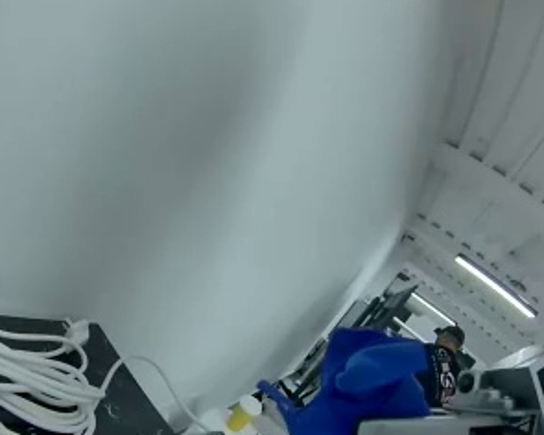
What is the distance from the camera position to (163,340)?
3.113 feet

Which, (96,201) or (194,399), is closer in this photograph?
(96,201)

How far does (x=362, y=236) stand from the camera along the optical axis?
2668 millimetres

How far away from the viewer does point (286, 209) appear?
126.6 centimetres

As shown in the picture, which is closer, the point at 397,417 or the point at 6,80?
the point at 397,417

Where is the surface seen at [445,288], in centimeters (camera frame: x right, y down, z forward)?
(419.1, 147.1, 612.8)

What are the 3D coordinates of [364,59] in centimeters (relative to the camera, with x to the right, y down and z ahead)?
(40.2, -69.5, 120.3)

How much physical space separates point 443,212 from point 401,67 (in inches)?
150.08

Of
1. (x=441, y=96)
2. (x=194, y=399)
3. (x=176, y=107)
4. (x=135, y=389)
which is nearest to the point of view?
(x=135, y=389)

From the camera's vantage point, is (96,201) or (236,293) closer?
(96,201)

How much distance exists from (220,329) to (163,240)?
28.75 inches

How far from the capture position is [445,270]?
19.978 ft

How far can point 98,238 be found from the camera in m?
0.580

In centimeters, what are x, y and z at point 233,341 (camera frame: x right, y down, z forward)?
(-21.8, 72.3, 150.0)

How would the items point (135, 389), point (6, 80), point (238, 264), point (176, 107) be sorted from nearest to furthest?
point (6, 80) < point (135, 389) < point (176, 107) < point (238, 264)

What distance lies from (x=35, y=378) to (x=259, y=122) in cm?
84.7

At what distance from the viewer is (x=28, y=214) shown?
42.7 cm

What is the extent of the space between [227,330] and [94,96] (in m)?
1.246

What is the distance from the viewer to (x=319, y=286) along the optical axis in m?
2.431

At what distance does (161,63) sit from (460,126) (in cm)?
356.6

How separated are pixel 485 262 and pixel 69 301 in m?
6.070

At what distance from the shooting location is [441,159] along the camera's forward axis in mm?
3681

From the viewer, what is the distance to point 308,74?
960 mm
